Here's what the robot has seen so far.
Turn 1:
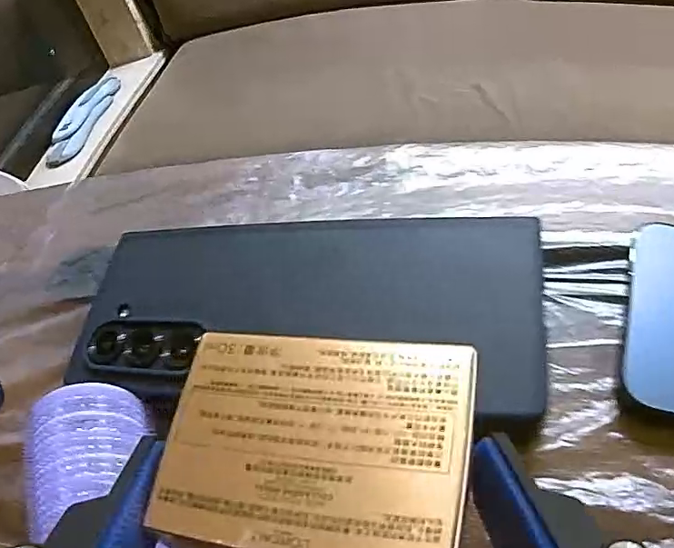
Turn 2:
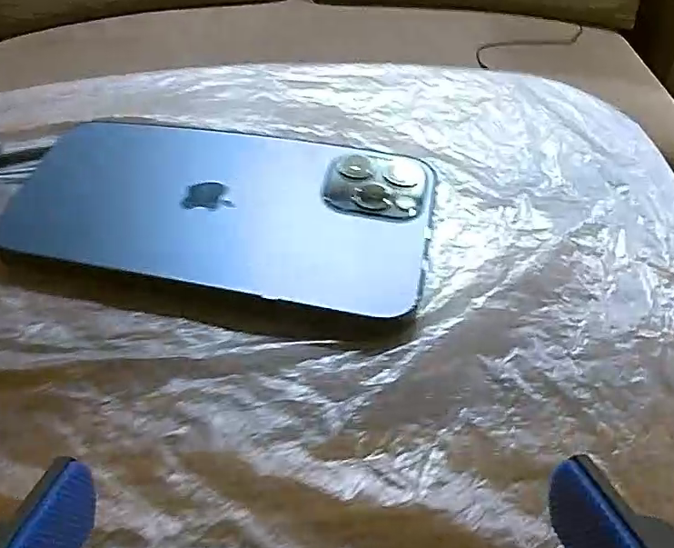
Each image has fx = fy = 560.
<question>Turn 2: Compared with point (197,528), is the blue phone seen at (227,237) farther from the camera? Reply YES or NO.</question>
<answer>YES</answer>
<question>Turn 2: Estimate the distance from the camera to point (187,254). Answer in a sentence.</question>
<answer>The z-distance from the camera to point (187,254) is 16.0 cm.</answer>
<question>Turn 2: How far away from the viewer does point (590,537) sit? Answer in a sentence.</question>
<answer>The depth of point (590,537) is 8.8 cm.</answer>
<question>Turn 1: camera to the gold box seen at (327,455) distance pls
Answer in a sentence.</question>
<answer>The gold box seen at (327,455) has a depth from the camera of 8.8 cm.</answer>
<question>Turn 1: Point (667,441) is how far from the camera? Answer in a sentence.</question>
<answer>The scene depth at point (667,441) is 12.7 cm.</answer>
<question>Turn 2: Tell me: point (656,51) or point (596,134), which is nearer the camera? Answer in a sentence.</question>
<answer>Of point (656,51) and point (596,134), the lower depth value goes to point (596,134).</answer>
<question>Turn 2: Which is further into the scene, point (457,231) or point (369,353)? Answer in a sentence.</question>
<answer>Of point (457,231) and point (369,353), the more remote from the camera is point (457,231).</answer>
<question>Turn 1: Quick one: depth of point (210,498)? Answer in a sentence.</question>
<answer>The range from the camera to point (210,498) is 8.7 cm.</answer>
